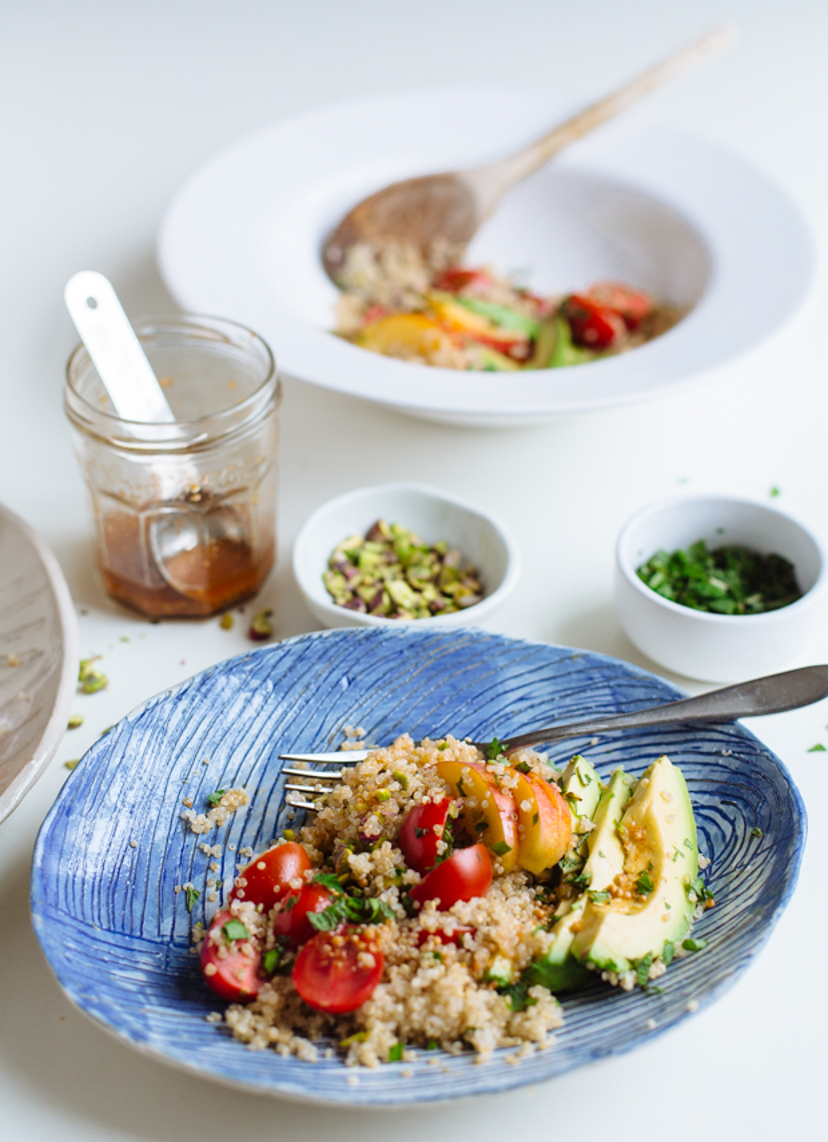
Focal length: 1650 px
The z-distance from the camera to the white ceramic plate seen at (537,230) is 82cm.
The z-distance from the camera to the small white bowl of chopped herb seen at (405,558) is 60cm.
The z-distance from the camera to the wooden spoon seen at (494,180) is 79cm.
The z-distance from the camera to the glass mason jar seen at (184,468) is 58cm.
